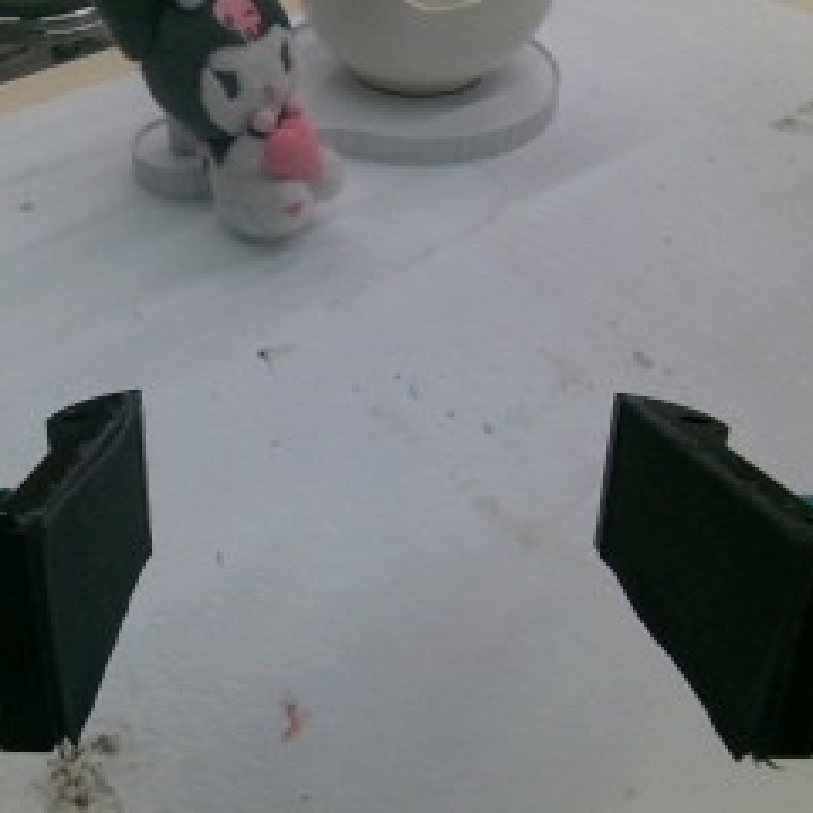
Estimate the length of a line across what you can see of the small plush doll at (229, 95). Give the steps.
Real span ≈ 5.1 cm
Opposite edges: (182, 124), (292, 58)
Span in pixels = √((292 - 182)² + (124 - 58)²) = 128 px
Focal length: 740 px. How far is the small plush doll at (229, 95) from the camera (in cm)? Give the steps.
Depth = focal length · real span / span in pixels = 740 · 5.1 / 128 = 29.5 cm
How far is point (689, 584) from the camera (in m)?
0.086
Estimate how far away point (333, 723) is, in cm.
19.3
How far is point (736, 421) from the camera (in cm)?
26.1
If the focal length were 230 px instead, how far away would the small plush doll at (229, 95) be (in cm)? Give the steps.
Depth = focal length · real span / span in pixels = 230 · 5.1 / 128 = 9.2 cm
